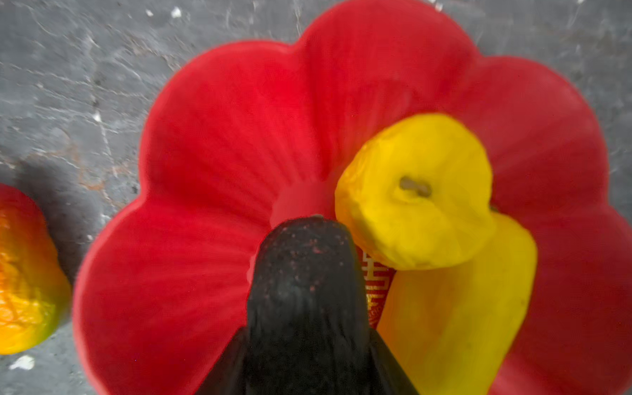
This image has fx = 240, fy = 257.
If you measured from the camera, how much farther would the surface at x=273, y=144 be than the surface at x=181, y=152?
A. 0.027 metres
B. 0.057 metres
A

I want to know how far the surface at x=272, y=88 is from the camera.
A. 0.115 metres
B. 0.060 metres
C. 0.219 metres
A

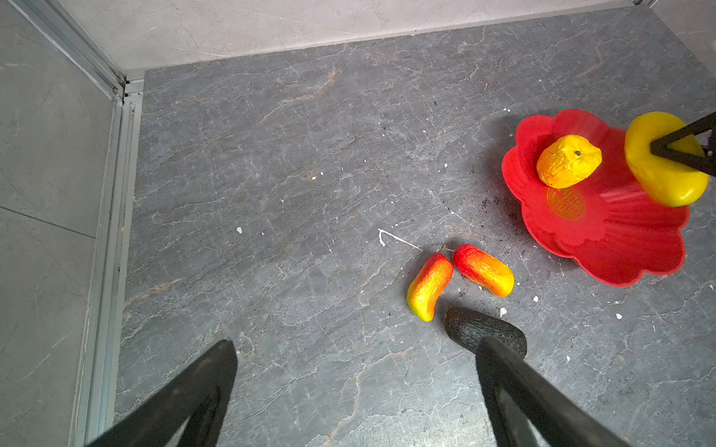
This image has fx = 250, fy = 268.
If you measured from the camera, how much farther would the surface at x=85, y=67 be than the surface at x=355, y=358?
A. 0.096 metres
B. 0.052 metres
A

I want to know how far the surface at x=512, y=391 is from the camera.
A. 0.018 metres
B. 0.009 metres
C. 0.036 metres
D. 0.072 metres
D

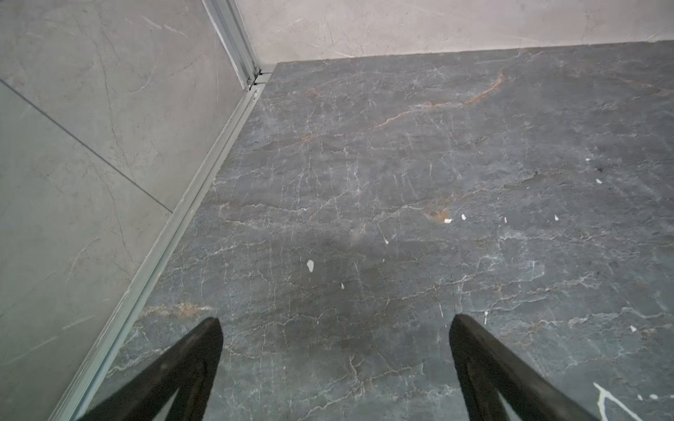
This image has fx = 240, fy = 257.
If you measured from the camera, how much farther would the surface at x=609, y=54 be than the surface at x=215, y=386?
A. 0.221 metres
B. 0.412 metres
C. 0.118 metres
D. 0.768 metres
C

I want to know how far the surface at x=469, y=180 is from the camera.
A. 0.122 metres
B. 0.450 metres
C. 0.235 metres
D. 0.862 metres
C

